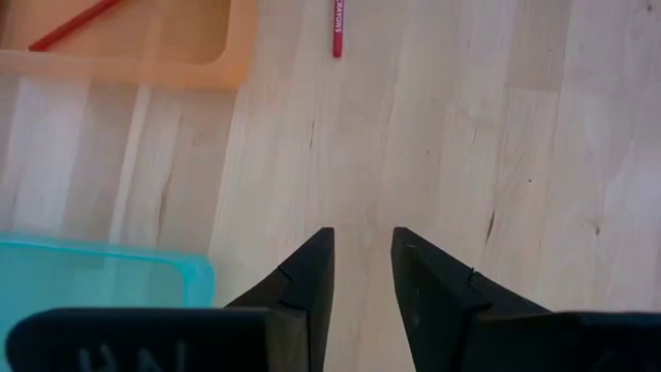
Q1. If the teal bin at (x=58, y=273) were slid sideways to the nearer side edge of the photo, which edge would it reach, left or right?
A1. left

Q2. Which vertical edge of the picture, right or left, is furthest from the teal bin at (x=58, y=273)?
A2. right

